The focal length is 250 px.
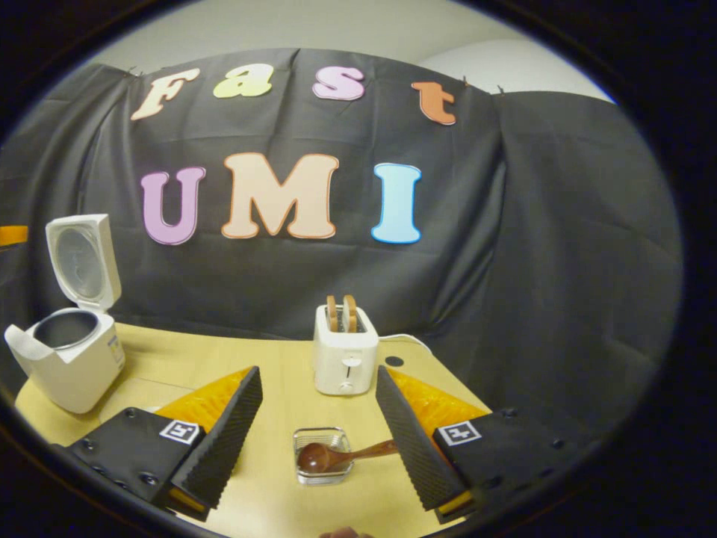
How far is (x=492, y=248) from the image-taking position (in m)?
0.82

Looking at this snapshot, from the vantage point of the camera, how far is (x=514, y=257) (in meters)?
0.76

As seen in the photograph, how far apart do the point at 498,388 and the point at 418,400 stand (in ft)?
3.10

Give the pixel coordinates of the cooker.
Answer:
(69, 362)

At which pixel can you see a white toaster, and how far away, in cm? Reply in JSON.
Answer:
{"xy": [346, 358], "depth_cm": 41.7}

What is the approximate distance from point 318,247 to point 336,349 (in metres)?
0.41

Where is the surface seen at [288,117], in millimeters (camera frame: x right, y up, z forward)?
(-213, 588, 625)

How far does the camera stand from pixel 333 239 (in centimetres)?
73.9

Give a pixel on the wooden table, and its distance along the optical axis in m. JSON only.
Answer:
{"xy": [267, 358], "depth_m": 0.550}

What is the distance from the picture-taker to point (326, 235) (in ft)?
2.40

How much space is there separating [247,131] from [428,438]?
0.87 meters

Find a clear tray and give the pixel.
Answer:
[135,388]

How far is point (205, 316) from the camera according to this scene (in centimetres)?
69.0

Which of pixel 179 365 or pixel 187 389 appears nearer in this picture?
pixel 187 389

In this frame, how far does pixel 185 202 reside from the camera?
588 millimetres

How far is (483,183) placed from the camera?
789 mm

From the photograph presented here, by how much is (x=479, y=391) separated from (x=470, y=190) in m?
0.92

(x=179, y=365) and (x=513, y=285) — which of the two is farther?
(x=513, y=285)

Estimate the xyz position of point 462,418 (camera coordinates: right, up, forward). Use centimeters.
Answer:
(5.1, -7.5, 7.9)

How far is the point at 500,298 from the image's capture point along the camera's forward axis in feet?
2.61

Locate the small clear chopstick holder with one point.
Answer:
(323, 470)

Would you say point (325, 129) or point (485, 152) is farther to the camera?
point (485, 152)
